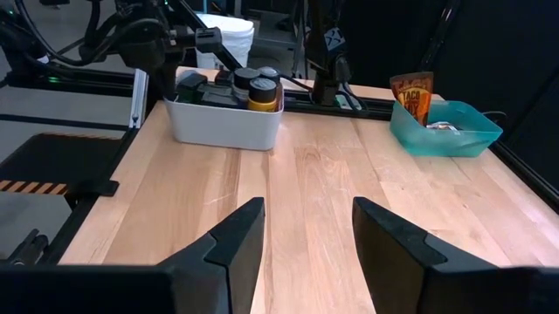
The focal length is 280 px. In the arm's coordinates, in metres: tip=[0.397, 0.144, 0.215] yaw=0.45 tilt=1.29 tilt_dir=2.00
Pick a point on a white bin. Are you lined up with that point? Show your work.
White bin: at (225, 126)
Spot straight below the gripper: below the picture
Gap right in the picture ≈ -0.091 m
Gap up in the picture ≈ 0.314 m
Picture right, in the arm's axes = (cos(yaw), sin(yaw)) = (cos(0.45), sin(0.45)) = (0.900, 0.435)
Picture up, in the arm's axes = (-sin(yaw), cos(yaw)) = (-0.435, 0.900)
Move = gap right × picture right + gap up × picture up = -0.091 × (0.900, 0.435) + 0.314 × (-0.435, 0.900) = (-0.218, 0.243) m
Goal = tip + move = (0.397, 0.144) + (-0.218, 0.243) = (0.179, 0.387) m
Length of the move = √((-0.218)² + 0.243²) = 0.326 m
Lined up (within 0.02 m)? 0.326 ≥ 0.02, so no
